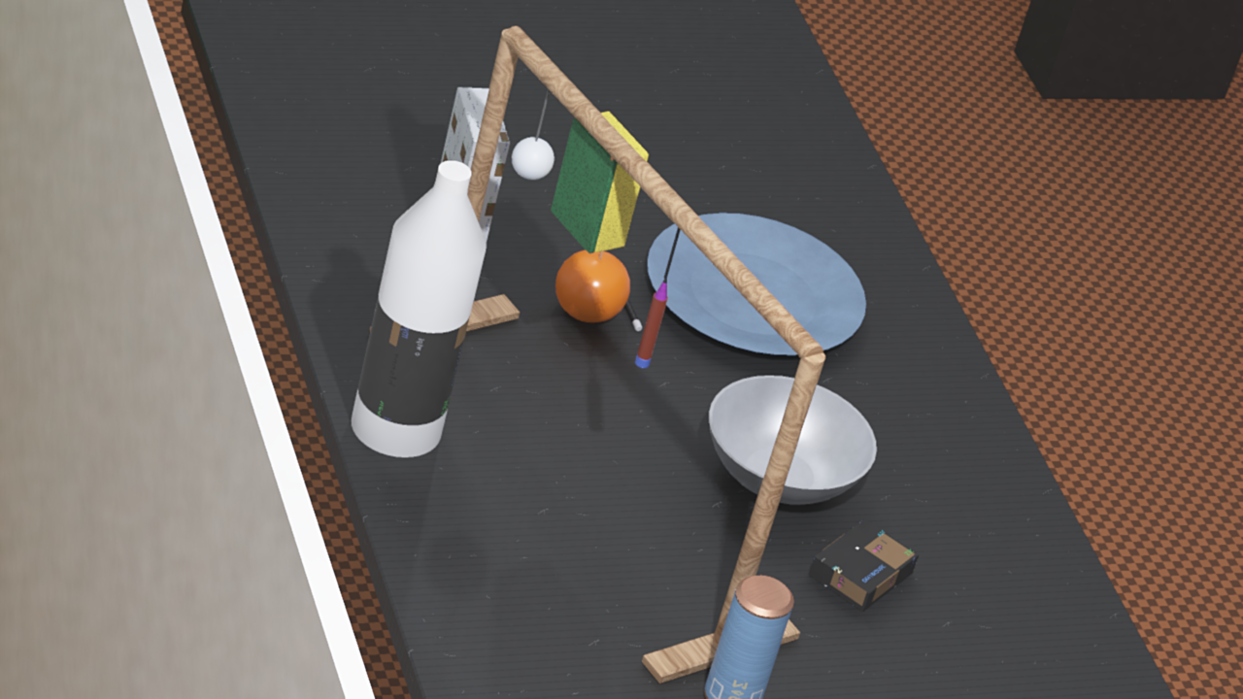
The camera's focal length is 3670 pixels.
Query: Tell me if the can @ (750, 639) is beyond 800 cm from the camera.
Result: No
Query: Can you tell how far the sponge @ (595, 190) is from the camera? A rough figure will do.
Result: 339 cm
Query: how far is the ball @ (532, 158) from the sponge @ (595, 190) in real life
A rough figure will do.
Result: 9 cm
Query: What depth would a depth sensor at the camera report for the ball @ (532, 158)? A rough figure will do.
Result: 345 cm
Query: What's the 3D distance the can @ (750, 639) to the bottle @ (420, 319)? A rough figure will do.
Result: 44 cm
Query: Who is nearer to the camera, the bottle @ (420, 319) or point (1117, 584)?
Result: The bottle @ (420, 319)
